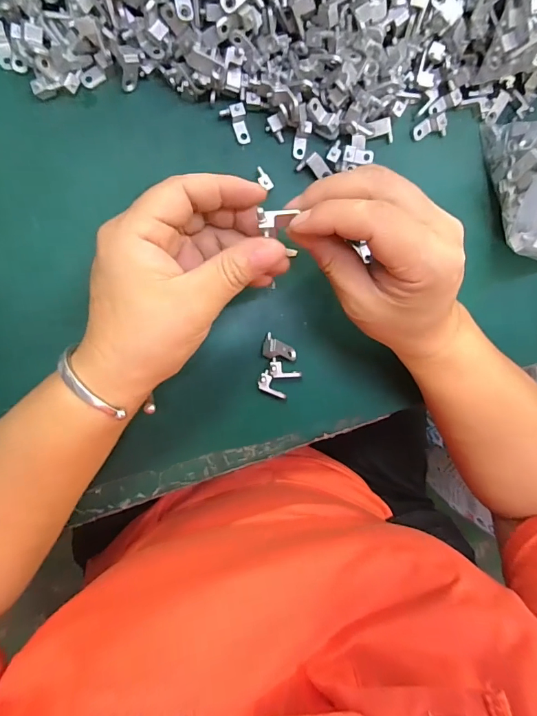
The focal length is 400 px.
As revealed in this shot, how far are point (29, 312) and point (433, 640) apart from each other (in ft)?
0.984

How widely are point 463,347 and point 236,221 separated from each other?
0.153 meters

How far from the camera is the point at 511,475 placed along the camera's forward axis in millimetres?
262

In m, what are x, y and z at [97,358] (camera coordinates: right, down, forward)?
(-0.080, 0.000, 0.191)

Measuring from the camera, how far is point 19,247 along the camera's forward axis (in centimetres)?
26.5

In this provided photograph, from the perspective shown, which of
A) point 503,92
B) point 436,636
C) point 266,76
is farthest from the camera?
point 503,92

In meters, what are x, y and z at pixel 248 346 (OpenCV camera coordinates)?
(-0.014, -0.008, 0.289)

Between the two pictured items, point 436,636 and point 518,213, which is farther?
point 518,213

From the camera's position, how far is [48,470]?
20.3 cm

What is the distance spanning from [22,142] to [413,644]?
36.3 centimetres

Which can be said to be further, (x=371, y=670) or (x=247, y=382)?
(x=247, y=382)

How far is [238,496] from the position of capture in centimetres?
34.0

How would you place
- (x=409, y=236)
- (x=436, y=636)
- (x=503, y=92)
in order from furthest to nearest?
(x=503, y=92) → (x=436, y=636) → (x=409, y=236)

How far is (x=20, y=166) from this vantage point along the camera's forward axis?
0.259 m

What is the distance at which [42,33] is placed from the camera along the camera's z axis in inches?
9.46

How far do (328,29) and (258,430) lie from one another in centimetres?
26.5

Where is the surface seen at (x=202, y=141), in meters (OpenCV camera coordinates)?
(-0.046, -0.150, 0.276)

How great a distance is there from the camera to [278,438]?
292 mm

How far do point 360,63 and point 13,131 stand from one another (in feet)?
0.742

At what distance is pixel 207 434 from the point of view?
28.8 cm

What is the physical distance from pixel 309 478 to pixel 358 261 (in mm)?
218

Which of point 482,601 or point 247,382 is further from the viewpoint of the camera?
point 247,382

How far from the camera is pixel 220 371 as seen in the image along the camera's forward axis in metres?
0.289
